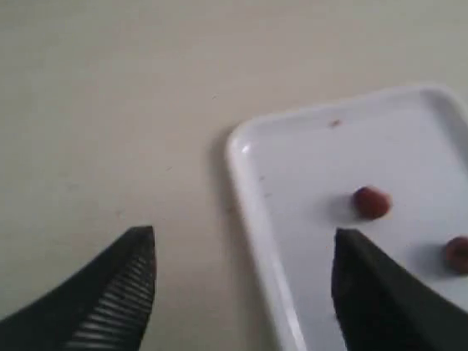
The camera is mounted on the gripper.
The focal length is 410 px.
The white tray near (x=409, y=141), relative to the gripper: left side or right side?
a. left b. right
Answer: b
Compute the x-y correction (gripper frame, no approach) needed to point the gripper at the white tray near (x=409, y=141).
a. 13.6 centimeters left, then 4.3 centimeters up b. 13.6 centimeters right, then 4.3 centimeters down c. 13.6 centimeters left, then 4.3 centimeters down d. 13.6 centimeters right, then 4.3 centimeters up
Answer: b
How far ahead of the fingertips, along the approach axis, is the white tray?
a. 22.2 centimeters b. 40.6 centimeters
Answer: a
